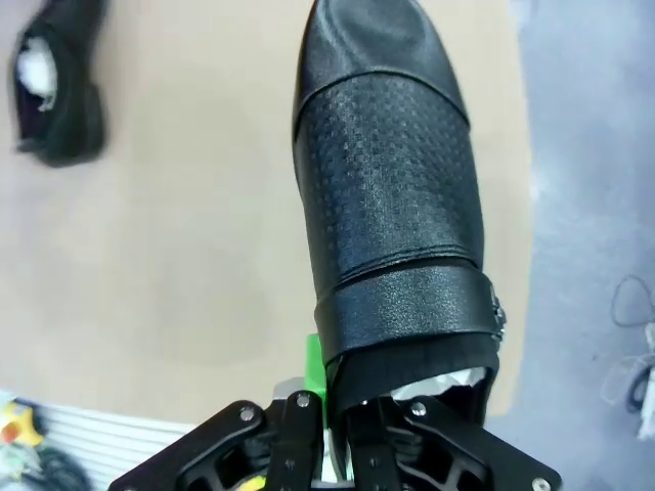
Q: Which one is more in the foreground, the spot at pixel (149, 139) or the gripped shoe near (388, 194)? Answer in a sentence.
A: The gripped shoe near (388, 194) sits closer.
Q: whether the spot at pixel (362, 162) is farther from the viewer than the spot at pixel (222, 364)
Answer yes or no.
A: no
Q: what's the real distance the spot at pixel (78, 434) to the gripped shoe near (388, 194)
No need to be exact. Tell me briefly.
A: About 76 cm.
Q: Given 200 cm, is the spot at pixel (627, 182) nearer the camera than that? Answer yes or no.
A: yes
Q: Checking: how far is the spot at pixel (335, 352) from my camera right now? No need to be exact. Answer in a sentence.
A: That's 11 cm.
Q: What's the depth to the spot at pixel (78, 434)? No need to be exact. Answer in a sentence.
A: That's 55 cm.
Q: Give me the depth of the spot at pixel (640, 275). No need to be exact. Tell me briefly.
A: Close to 123 cm.
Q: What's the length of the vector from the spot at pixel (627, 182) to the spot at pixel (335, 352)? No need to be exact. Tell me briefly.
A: Looks like 167 cm.
